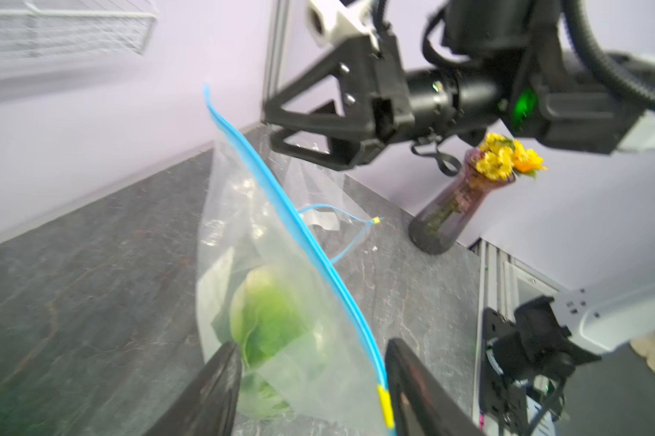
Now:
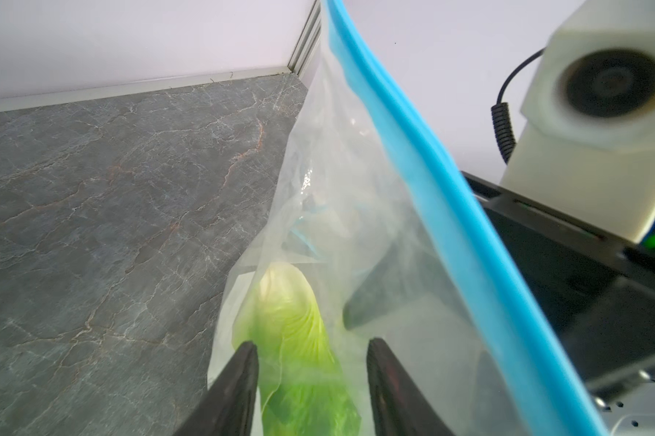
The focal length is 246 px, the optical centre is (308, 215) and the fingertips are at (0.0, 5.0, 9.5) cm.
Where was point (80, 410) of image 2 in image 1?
[135, 393]
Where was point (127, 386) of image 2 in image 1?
[164, 374]
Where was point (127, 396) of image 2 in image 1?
[165, 381]
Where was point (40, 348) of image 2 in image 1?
[105, 356]
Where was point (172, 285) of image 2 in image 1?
[187, 302]
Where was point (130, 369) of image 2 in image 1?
[165, 362]
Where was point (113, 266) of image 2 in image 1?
[144, 296]
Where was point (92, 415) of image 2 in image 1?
[143, 395]
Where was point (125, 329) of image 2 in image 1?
[158, 337]
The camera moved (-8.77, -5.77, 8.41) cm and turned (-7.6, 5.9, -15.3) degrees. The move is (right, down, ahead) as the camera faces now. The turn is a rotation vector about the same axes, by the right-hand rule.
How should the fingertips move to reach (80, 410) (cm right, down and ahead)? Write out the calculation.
In image 1: (135, 393)
Lens distortion: small
With the camera's turn undone = (135, 393) rotated by (7.6, -5.9, 15.3) degrees = (70, 307)
Parallax in y = 307 - 410 = -103 px
Pixels from centre = 307 - 215 = 92 px
Depth = (focal length * move down - pixels from centre * move ahead) / parallax = (246 * (-5.77) - 92 * 8.41) / (-103) = (-1419.42 - 773.72) / (-103) = -2193.14 / (-103) = 21.3 cm
Right of the camera: about -19.8 cm
Down from the camera: about 15.9 cm
Offset = (right, down, depth) - fingertips = (-19.8, 15.9, 21.3) - (0.0, 5.0, 9.5) = (-19.8, 10.9, 11.8) cm
Between the fingers? no
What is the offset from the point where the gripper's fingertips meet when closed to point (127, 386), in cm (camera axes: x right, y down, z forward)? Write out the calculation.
In image 1: (164, 374)
Lens distortion: small
With the camera's turn undone = (164, 374) rotated by (7.6, -5.9, 15.3) degrees = (105, 295)
Parallax in y = 295 - 386 = -91 px
Pixels from centre = 295 - 215 = 80 px
Depth = (focal length * move down - pixels from centre * move ahead) / parallax = (246 * (-5.77) - 80 * 8.41) / (-91) = (-1419.42 - 672.8) / (-91) = -2092.22 / (-91) = 23.0 cm
Right of the camera: about -17.0 cm
Down from the camera: about 15.0 cm
Offset = (right, down, depth) - fingertips = (-17.0, 15.0, 23.0) - (0.0, 5.0, 9.5) = (-17.0, 10.0, 13.5) cm
Between the fingers? no
